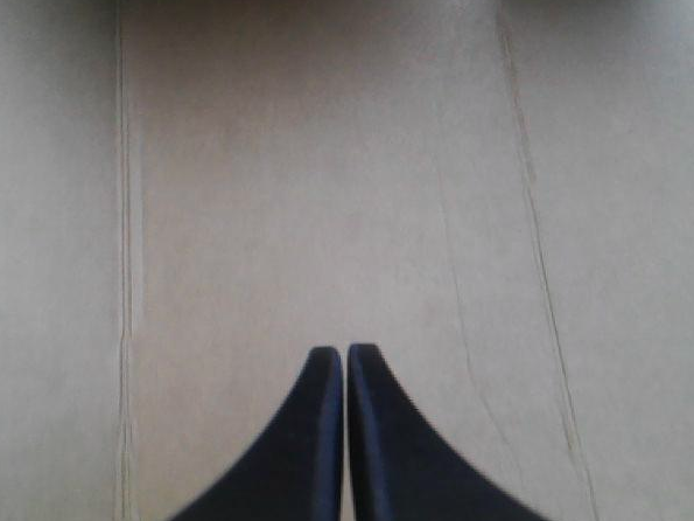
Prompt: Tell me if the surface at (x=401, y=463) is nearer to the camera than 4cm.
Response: No.

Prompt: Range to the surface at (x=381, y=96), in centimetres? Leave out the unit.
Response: 29.3

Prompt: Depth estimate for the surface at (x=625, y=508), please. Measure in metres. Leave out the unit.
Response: 0.243

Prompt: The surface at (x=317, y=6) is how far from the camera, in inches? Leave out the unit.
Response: 12.2

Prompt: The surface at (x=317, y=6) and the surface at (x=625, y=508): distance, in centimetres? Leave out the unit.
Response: 27.9

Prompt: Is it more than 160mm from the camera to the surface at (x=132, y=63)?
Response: Yes.

